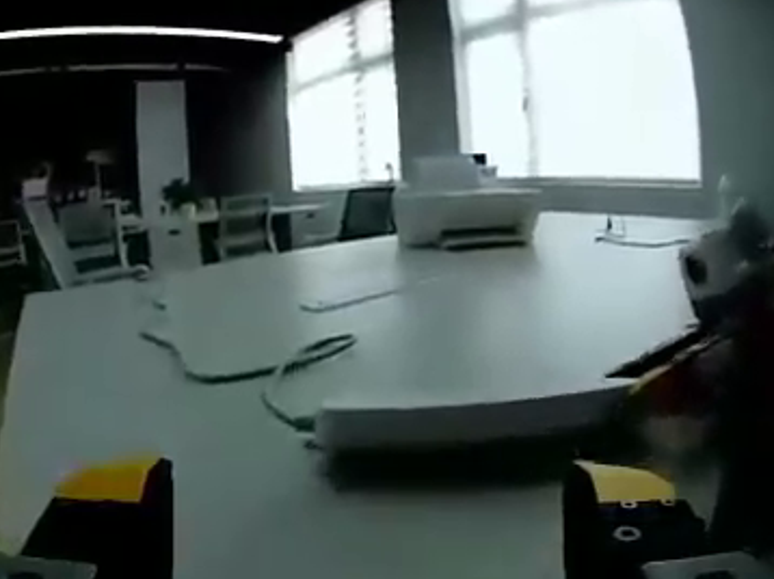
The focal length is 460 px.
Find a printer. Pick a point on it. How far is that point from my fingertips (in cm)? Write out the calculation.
Where the fingertips would meet: pixel (349, 432), depth ≈ 12.4 cm
Printer: pixel (450, 204), depth ≈ 127.1 cm
Forward = object depth - fingertip depth = 127.1 - 12.4 = 114.7 cm
Right of the fingertips ≈ 26.5 cm
Down from the fingertips ≈ -20.1 cm
Distance = √(forward² + right² + down²) = √(114.7² + 26.5² + (-20.1)²) = 119.4 cm
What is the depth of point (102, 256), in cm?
279.6
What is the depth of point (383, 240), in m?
1.47
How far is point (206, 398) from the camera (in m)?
0.41
